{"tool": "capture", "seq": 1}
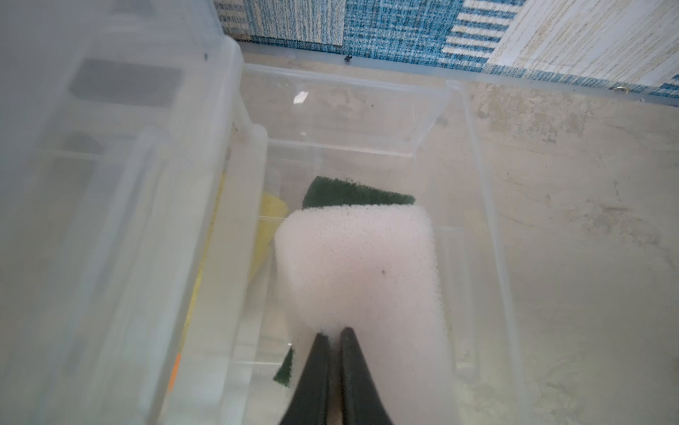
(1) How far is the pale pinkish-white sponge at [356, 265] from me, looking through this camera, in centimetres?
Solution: 11.3 centimeters
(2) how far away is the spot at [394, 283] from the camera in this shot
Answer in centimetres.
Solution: 11.5 centimeters
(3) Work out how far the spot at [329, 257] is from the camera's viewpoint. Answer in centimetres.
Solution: 11.1 centimeters
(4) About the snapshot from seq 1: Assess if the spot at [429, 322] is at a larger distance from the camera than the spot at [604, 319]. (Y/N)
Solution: N
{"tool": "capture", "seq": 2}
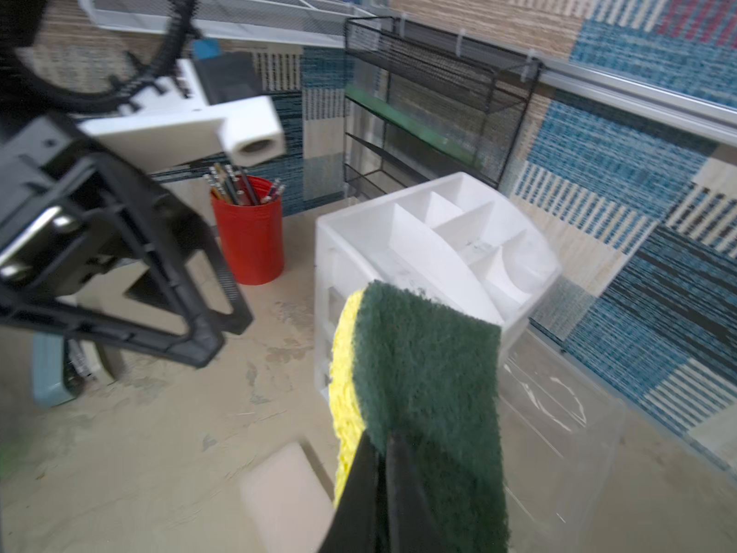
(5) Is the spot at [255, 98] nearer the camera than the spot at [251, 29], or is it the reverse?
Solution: the spot at [255, 98]
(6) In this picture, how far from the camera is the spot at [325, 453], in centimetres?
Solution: 40.3 centimeters
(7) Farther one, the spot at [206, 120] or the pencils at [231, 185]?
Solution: the pencils at [231, 185]
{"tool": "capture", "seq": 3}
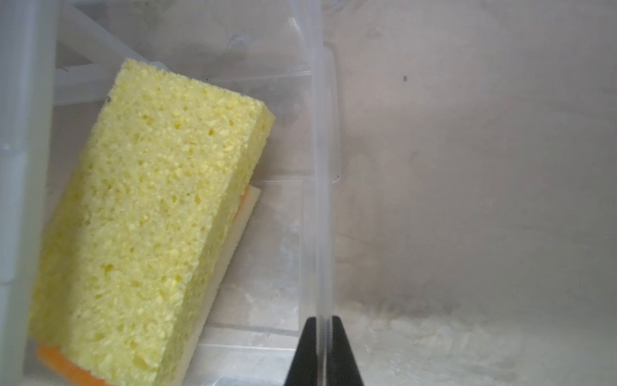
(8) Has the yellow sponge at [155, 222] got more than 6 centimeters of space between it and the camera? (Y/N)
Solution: Y
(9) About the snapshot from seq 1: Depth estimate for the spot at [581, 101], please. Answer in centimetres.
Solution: 32.3 centimeters
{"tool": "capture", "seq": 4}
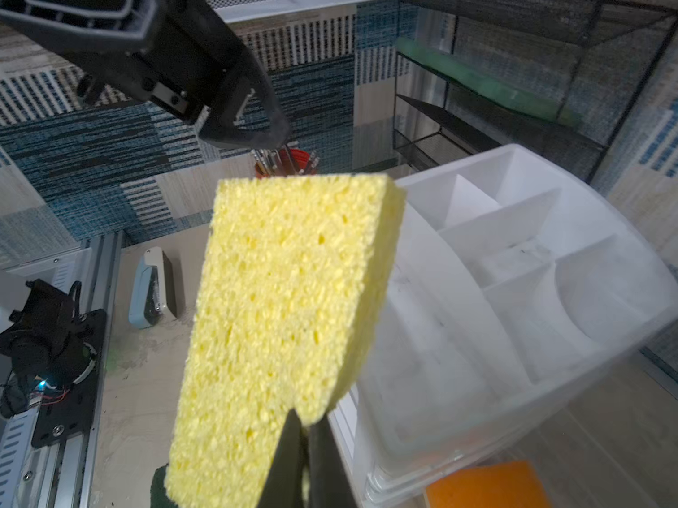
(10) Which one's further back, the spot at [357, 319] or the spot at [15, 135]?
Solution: the spot at [15, 135]
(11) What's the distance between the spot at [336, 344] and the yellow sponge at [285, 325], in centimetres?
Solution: 2.0 centimeters
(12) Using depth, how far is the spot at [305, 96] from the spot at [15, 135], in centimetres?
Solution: 53.7 centimeters
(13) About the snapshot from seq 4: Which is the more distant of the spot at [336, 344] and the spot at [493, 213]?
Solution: the spot at [493, 213]
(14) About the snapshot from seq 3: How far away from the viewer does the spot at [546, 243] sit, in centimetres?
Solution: 11.9 centimeters
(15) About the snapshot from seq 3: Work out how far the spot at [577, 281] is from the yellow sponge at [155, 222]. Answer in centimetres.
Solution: 19.7 centimeters
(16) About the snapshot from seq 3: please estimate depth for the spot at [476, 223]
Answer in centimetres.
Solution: 12.7 centimeters
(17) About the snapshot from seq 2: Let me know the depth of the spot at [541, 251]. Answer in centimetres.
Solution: 35.4 centimeters
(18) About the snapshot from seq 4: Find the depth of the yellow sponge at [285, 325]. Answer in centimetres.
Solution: 9.7 centimeters
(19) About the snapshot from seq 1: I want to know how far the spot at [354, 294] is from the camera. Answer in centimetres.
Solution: 10.9 centimeters
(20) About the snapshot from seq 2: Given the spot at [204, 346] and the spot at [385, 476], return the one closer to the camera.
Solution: the spot at [385, 476]
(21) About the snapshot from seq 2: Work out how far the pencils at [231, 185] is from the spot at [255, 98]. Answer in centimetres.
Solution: 38.9 centimeters
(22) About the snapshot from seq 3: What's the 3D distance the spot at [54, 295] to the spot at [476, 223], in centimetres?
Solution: 19.8 centimeters
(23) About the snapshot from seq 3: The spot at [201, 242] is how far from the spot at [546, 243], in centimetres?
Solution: 16.3 centimeters
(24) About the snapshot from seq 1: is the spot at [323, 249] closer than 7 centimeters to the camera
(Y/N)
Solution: N
